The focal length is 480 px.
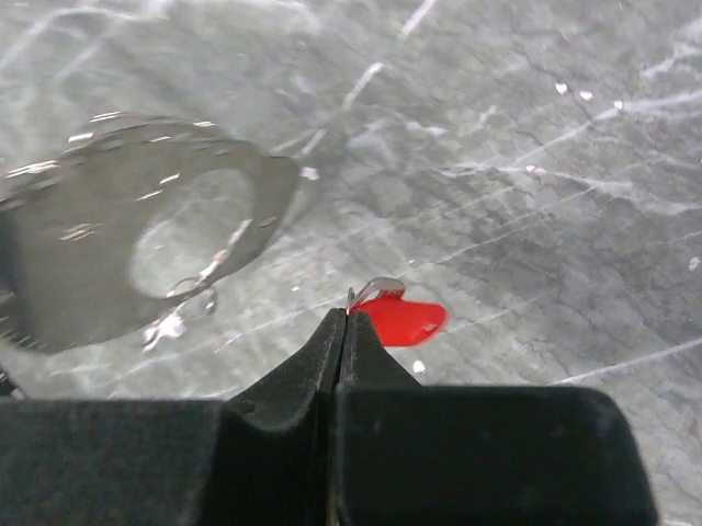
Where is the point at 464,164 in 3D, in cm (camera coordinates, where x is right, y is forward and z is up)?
(5.2, 21.7, 4.5)

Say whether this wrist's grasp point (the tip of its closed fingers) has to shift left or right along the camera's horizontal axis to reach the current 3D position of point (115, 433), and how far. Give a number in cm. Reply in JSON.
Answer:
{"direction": "left", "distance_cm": 1.6}

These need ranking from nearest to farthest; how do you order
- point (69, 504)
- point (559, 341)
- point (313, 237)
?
point (69, 504)
point (559, 341)
point (313, 237)

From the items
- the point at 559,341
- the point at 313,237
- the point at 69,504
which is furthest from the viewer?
the point at 313,237

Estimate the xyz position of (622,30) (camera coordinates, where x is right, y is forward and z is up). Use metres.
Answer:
(0.111, 0.189, 0.095)

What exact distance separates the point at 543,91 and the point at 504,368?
5.06 inches

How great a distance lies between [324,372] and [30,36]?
0.301 m

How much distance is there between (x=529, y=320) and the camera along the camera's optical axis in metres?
0.220

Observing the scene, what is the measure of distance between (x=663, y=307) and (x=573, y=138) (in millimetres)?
84

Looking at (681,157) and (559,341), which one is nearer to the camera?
(681,157)

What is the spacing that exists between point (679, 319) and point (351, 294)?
150 millimetres

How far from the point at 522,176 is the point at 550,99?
0.114ft

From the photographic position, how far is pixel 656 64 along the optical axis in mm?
187

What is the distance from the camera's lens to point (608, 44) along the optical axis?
0.627 feet

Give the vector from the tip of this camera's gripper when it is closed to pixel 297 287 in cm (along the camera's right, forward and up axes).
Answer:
(-2.8, 10.5, 0.5)

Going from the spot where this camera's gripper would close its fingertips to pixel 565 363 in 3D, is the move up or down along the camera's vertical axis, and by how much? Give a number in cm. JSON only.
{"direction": "down", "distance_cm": 2.9}

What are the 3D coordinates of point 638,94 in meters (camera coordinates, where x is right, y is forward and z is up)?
(0.119, 0.191, 0.070)

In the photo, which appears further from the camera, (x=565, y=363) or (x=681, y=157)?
(x=565, y=363)

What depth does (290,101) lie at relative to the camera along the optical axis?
23.7 cm

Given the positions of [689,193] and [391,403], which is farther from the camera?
[689,193]

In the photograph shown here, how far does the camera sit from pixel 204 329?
0.277 metres

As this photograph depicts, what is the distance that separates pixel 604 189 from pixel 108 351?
29.4cm

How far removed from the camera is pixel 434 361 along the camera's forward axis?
23.8 cm

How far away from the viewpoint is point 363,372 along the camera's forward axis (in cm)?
9.2

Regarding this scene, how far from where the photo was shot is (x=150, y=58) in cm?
25.7

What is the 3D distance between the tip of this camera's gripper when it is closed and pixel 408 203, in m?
0.096

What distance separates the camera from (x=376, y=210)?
0.234 metres
